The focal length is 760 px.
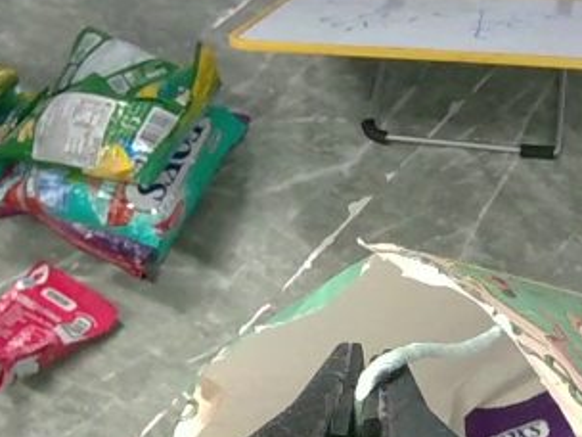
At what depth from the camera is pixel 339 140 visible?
1.995ft

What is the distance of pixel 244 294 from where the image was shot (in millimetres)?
550

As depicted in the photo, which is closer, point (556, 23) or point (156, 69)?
point (556, 23)

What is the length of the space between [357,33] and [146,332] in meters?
0.253

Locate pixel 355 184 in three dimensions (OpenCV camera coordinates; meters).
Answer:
(0.050, -0.025, 0.584)

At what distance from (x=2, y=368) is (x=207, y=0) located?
37.1cm

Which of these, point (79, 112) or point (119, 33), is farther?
point (119, 33)

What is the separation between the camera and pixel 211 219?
1.929 feet

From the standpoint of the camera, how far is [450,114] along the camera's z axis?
0.604 m

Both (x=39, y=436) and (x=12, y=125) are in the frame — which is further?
(x=12, y=125)

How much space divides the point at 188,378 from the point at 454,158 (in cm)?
25.9

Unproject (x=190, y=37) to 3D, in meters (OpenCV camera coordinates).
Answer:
(-0.086, -0.158, 0.691)

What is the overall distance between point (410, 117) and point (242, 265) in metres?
0.181

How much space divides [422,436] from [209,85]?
1.596 feet

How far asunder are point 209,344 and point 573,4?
0.386 m

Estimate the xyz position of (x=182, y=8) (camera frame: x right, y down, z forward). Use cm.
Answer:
(-9.5, -18.8, 71.1)

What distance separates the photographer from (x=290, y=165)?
0.603m

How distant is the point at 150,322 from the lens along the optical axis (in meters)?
0.551

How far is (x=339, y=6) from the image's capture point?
1.932ft

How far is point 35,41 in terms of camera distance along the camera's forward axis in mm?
715

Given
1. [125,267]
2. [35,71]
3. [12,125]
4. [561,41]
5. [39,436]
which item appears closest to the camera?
[561,41]

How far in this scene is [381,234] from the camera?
21.95 inches

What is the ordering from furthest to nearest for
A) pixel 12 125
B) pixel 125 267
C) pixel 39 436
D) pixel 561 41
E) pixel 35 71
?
pixel 35 71
pixel 12 125
pixel 125 267
pixel 39 436
pixel 561 41
